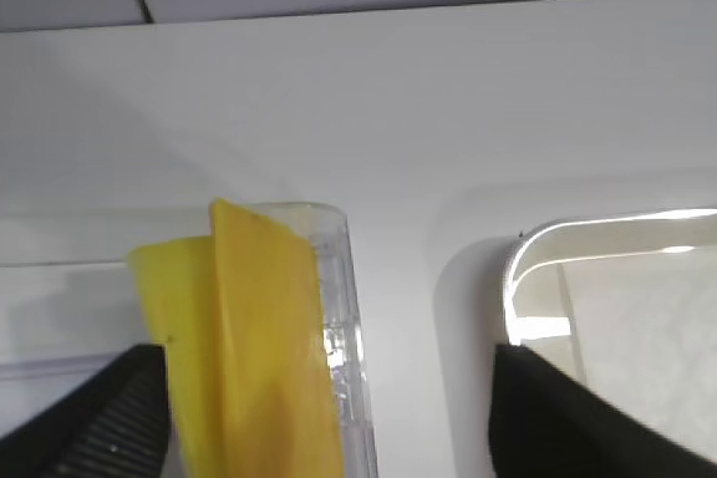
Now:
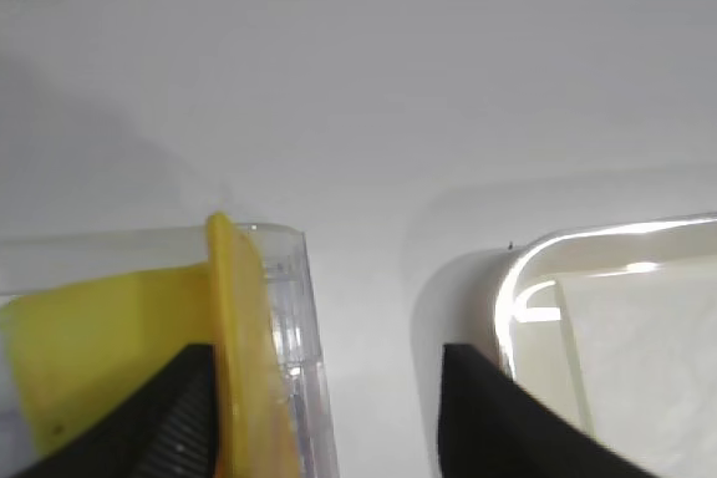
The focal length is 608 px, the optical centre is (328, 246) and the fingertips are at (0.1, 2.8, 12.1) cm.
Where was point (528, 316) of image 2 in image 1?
[531, 292]
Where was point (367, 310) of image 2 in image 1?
[397, 285]
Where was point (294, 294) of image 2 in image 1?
[336, 268]
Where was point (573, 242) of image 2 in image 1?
[570, 229]
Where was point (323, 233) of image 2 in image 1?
[362, 217]
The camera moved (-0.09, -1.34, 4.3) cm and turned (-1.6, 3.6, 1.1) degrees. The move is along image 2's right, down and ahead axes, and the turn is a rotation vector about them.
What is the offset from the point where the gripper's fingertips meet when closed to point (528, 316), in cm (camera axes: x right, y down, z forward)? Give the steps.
Same point in image 1: (531, 292)
Lens distortion: small
Corrected for the turn = (531, 292) rotated by (1.6, -3.6, -1.1) degrees = (490, 271)
Disparity in y = 271 - 316 = -45 px
Pixels from centre = 271 - 246 = 25 px
Depth = (focal length × move down - pixels from centre × move ahead) / disparity = (608 × (-1.34) - 25 × 4.3) / (-45) = (-814.72 - 107.5) / (-45) = -922.22 / (-45) = 20.5 cm
Right of the camera = (x - centre x) × depth / focal length = (528 - 328) × 20.5 / 608 = 6.7 cm
Down from the camera = (y - centre y) × depth / focal length = (316 - 246) × 20.5 / 608 = 2.4 cm
From the fingertips = (right, down, depth) - fingertips = (6.7, 2.4, 20.5) - (0.1, 2.8, 12.1) = (6.6, -0.4, 8.4) cm
Between the fingers? no
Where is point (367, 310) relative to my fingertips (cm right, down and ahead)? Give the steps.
Same point in image 1: (397, 285)
Lens distortion: small
Corrected for the turn = (397, 285) rotated by (1.6, -3.6, -1.1) degrees = (359, 267)
Disparity in y = 267 - 310 = -43 px
Pixels from centre = 267 - 246 = 21 px
Depth = (focal length × move down - pixels from centre × move ahead) / disparity = (608 × (-1.34) - 21 × 4.3) / (-43) = (-814.72 - 90.3) / (-43) = -905.02 / (-43) = 21.0 cm
Right of the camera = (x - centre x) × depth / focal length = (367 - 328) × 21.0 / 608 = 1.3 cm
Down from the camera = (y - centre y) × depth / focal length = (310 - 246) × 21.0 / 608 = 2.2 cm
From the fingertips = (right, down, depth) - fingertips = (1.3, 2.2, 21.0) - (0.1, 2.8, 12.1) = (1.2, -0.6, 8.9) cm
Between the fingers? no
